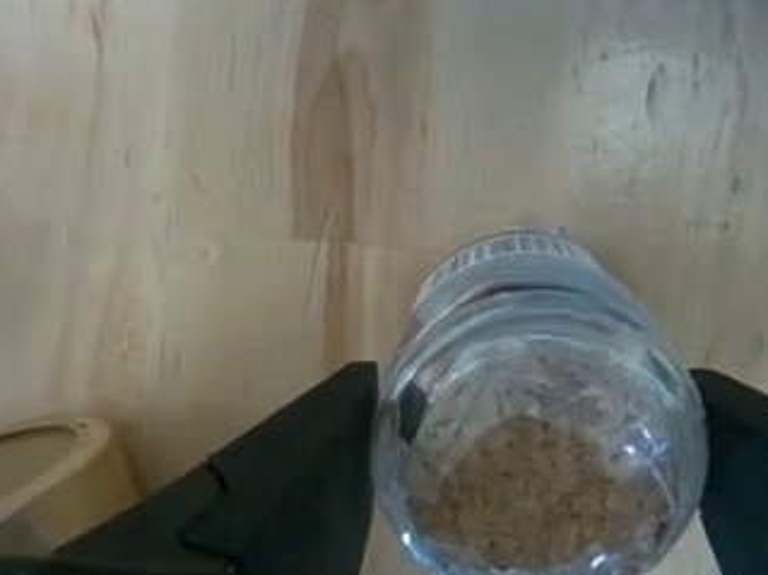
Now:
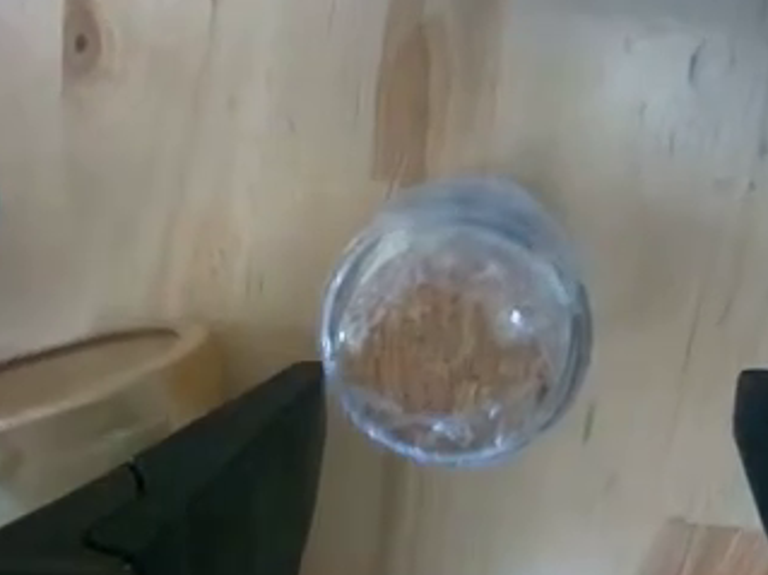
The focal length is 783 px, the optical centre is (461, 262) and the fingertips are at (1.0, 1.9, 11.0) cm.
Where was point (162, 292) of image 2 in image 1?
[65, 380]
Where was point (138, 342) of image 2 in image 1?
[36, 442]
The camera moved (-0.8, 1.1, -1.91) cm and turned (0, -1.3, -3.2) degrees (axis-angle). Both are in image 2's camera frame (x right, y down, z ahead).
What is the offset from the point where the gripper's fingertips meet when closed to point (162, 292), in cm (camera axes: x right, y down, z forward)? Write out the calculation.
Match in image 1: (65, 380)
Lens distortion: small
Corrected for the turn = (65, 380) rotated by (0, 1.3, 3.2) degrees = (81, 357)
Disparity in x = 81 - 162 = -81 px
Pixels from centre = 81 - 461 = -380 px
Depth = (focal length × move right - pixels from centre × move ahead) / disparity = (783 × (-0.8) - (-380) × (-1.91)) / (-81) = (-626.4 - 725.8) / (-81) = -1352.2 / (-81) = 16.7 cm
Right of the camera = (x - centre x) × depth / focal length = (162 - 461) × 16.7 / 783 = -6.4 cm
Down from the camera = (y - centre y) × depth / focal length = (292 - 262) × 16.7 / 783 = 0.6 cm
Offset = (right, down, depth) - fingertips = (-6.4, 0.6, 16.7) - (1.0, 1.9, 11.0) = (-7.4, -1.3, 5.7) cm
Between the fingers? no
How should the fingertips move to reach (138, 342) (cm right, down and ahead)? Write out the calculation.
Match in image 1: (36, 442)
Lens distortion: small
Corrected for the turn = (36, 442) rotated by (0, 1.3, 3.2) degrees = (49, 417)
Disparity in x = 49 - 138 = -89 px
Pixels from centre = 49 - 461 = -412 px
Depth = (focal length × move right - pixels from centre × move ahead) / disparity = (783 × (-0.8) - (-412) × (-1.91)) / (-89) = (-626.4 - 786.92) / (-89) = -1413.32 / (-89) = 15.9 cm
Right of the camera = (x - centre x) × depth / focal length = (138 - 461) × 15.9 / 783 = -6.6 cm
Down from the camera = (y - centre y) × depth / focal length = (342 - 262) × 15.9 / 783 = 1.6 cm
Offset = (right, down, depth) - fingertips = (-6.6, 1.6, 15.9) - (1.0, 1.9, 11.0) = (-7.6, -0.3, 4.9) cm
Between the fingers? no
